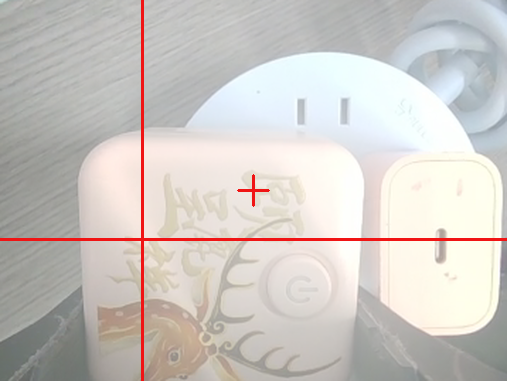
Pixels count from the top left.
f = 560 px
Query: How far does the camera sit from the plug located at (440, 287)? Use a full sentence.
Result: The plug located at (440, 287) lies at roughly 0.132 meters from the camera.
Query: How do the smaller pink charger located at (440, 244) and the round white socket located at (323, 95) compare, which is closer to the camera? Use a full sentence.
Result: Between the smaller pink charger located at (440, 244) and the round white socket located at (323, 95), the one closer to the camera is the smaller pink charger.
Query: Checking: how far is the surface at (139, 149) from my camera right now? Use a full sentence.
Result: The camera depth at the surface at (139, 149) is 0.108 meters.
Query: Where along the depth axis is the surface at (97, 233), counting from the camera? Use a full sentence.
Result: The distance from the camera to the surface at (97, 233) is 0.107 meters.
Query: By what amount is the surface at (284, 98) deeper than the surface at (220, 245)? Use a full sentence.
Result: The distance from the camera to the surface at (284, 98) exceeds that to the surface at (220, 245) by 0.058 meters.
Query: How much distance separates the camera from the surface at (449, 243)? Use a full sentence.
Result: In this image, the depth of the surface at (449, 243) is roughly 0.131 meters.
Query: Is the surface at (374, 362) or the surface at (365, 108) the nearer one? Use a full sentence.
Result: Of the surface at (374, 362) and the surface at (365, 108), the one in front from the camera's view is the surface at (374, 362).
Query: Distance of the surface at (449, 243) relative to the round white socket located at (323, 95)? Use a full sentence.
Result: The estimated distance from the surface at (449, 243) to the round white socket located at (323, 95) is 0.058 meters.
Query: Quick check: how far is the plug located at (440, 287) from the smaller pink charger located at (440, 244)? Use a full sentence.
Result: The vector from the plug located at (440, 287) to the smaller pink charger located at (440, 244) has a length of 0.010 meters.
